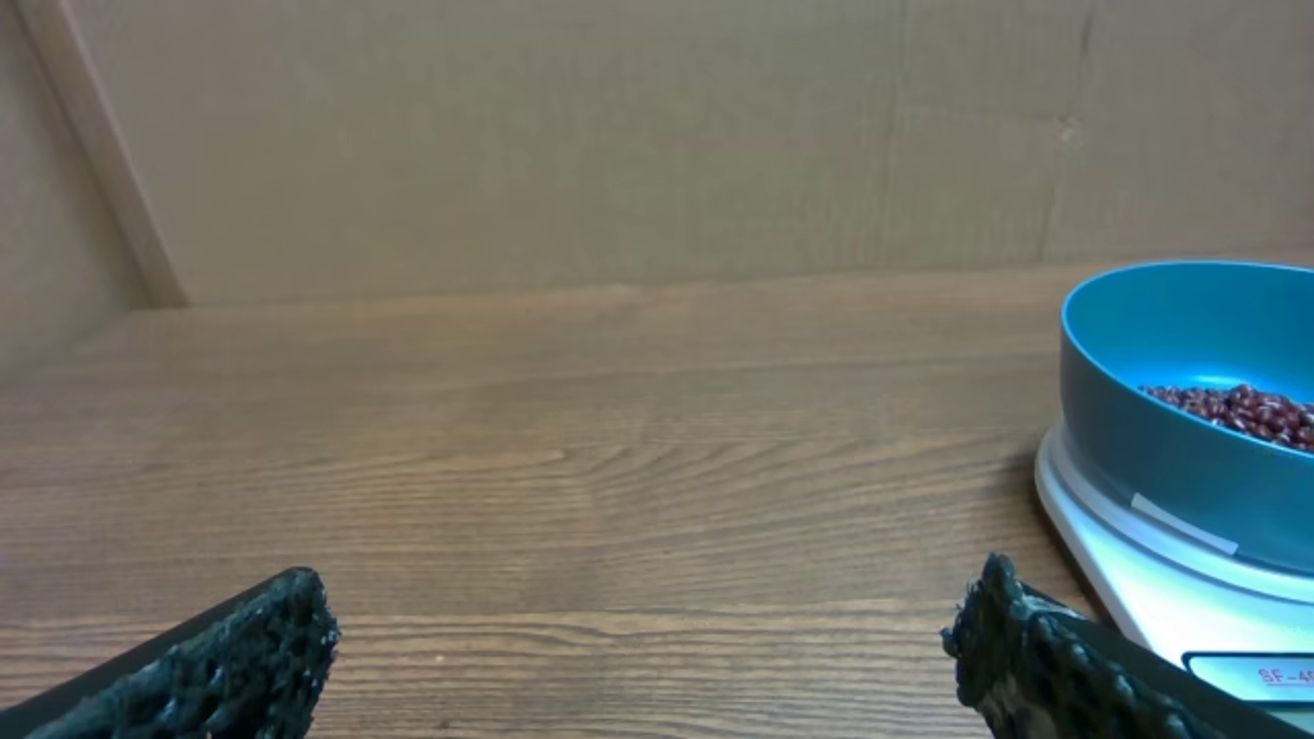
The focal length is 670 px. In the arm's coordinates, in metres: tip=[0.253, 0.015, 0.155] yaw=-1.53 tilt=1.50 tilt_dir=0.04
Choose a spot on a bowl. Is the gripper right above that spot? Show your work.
Bowl: at (1171, 419)
Going straight down, the gripper lands: below the image
Gap right in the image ≈ 0.176 m
Gap up in the image ≈ 0.126 m
Image right, in the arm's axes = (cos(yaw), sin(yaw)) = (cos(-1.53), sin(-1.53)) = (0.041, -0.999)
Image up, in the arm's axes = (-sin(yaw), cos(yaw)) = (0.999, 0.041)
Move = gap right · image right + gap up · image up = 0.176 · (0.041, -0.999) + 0.126 · (0.999, 0.041) = (0.133, -0.171) m
Goal = tip + move = (0.253, 0.015) + (0.133, -0.171) = (0.386, -0.156) m
Length of the move = √(0.133² + (-0.171)²) = 0.217 m
Lined up (within 0.02 m)? 0.217 ≥ 0.02, so no
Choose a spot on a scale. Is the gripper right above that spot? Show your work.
Scale: at (1119, 538)
Going straight down, the gripper lands: below the image
Gap right in the image ≈ 0.188 m
Gap up in the image ≈ 0.141 m
Image right, in the arm's axes = (cos(yaw), sin(yaw)) = (cos(-1.53), sin(-1.53)) = (0.041, -0.999)
Image up, in the arm's axes = (-sin(yaw), cos(yaw)) = (0.999, 0.041)
Move = gap right · image right + gap up · image up = 0.188 · (0.041, -0.999) + 0.141 · (0.999, 0.041) = (0.149, -0.182) m
Goal = tip + move = (0.253, 0.015) + (0.149, -0.182) = (0.402, -0.167) m
Length of the move = √(0.149² + (-0.182)²) = 0.235 m
Lined up (within 0.02 m)? 0.235 ≥ 0.02, so no
